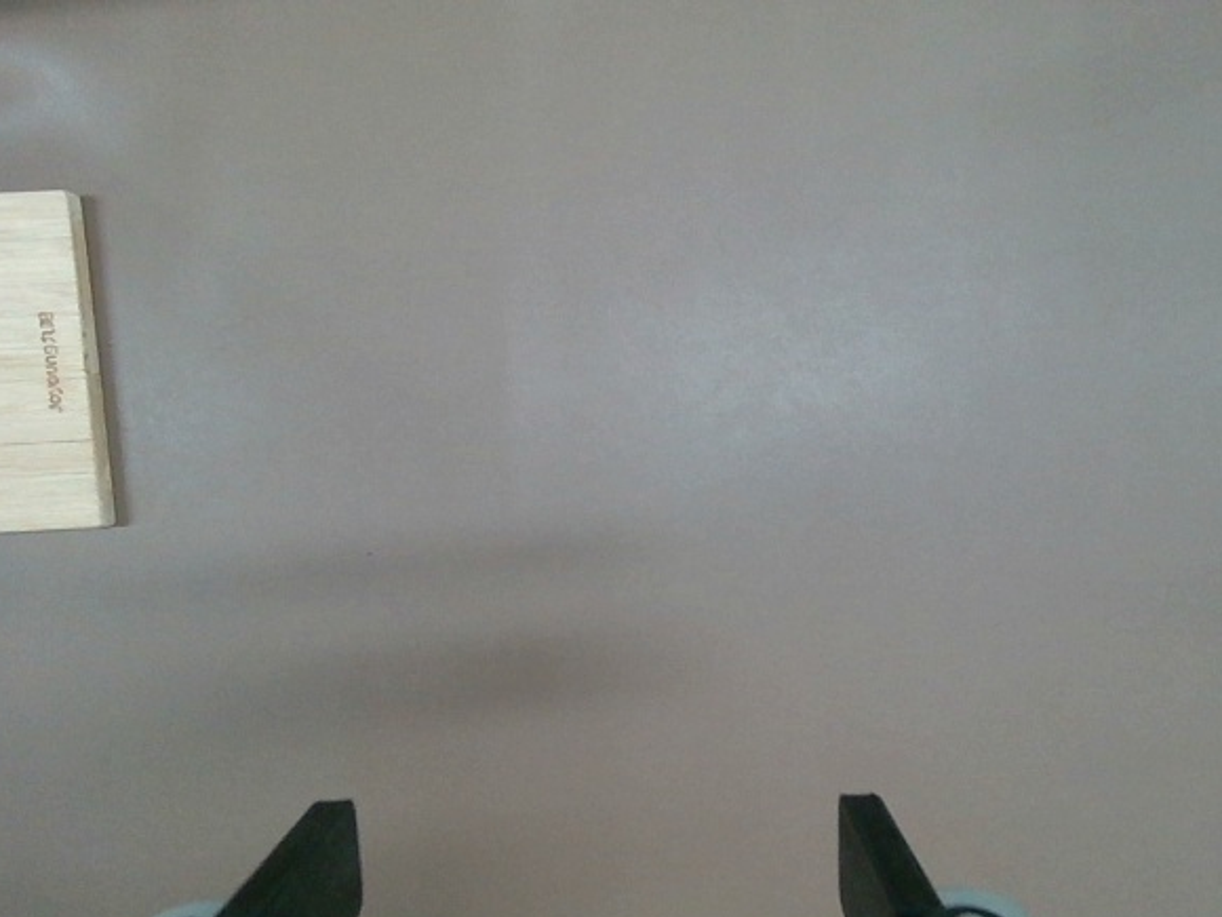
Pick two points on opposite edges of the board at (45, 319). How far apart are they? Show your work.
True span ≈ 23.5 cm
Endpoints: (45, 192), (45, 530)
Span in pixels = 530 − 192 = 338 px
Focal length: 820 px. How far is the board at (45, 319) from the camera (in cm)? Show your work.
Distance = focal length × true span / span in pixels = 820 × 23.5 / 338 = 57.0 cm
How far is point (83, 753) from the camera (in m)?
0.611
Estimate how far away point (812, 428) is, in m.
0.591
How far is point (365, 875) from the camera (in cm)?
62.1
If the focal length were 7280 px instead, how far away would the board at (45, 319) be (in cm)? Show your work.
Distance = focal length × true span / span in pixels = 7280 × 23.5 / 338 = 506.2 cm
